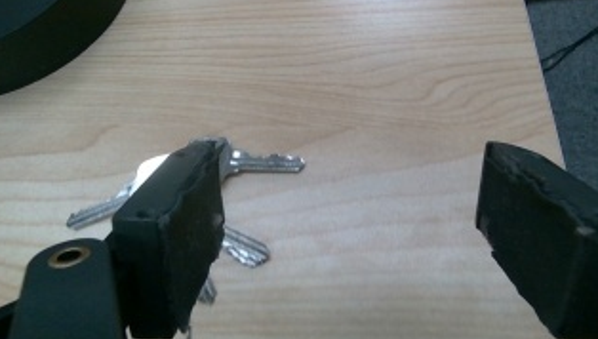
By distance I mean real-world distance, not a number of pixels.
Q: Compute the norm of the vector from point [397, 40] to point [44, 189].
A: 17.3 cm
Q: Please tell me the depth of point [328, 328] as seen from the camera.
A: 14.8 cm
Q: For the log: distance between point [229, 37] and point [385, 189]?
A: 11.1 cm
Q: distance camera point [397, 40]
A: 19.8 cm
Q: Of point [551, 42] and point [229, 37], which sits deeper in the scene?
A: point [551, 42]
